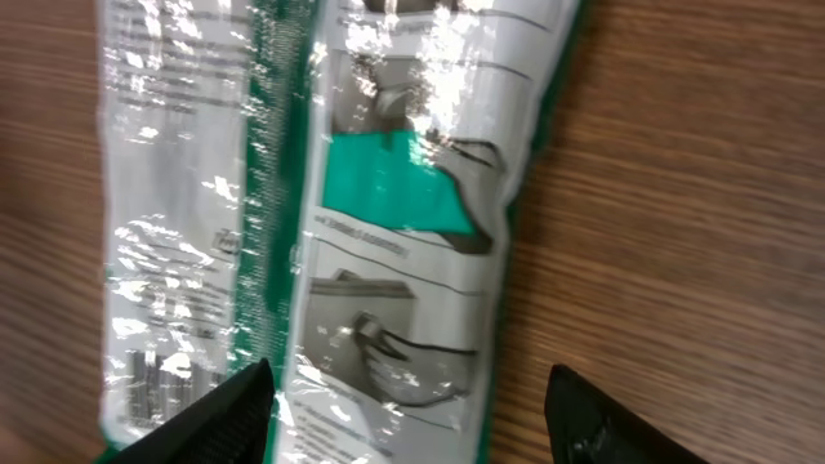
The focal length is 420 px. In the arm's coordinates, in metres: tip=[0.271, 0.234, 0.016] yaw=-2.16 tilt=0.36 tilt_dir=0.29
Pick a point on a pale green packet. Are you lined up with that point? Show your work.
Pale green packet: pixel (319, 134)
Going straight down, the gripper lands at: (419, 363)
Gap right in the picture ≈ -0.027 m
Gap up in the picture ≈ 0.057 m
Picture right, in the arm's axes = (cos(yaw), sin(yaw)) = (cos(-2.16), sin(-2.16)) = (-0.556, -0.831)
Picture up, in the arm's axes = (-sin(yaw), cos(yaw)) = (0.831, -0.556)
Move = gap right · picture right + gap up · picture up = -0.027 · (-0.556, -0.831) + 0.057 · (0.831, -0.556) = (0.062, -0.009) m
Target = tip + move = (0.271, 0.234) + (0.062, -0.009) = (0.333, 0.225) m
Distance to move = √(0.062² + (-0.009)²) = 0.063 m
Lined up (within 0.02 m)? 0.063 ≥ 0.02, so no
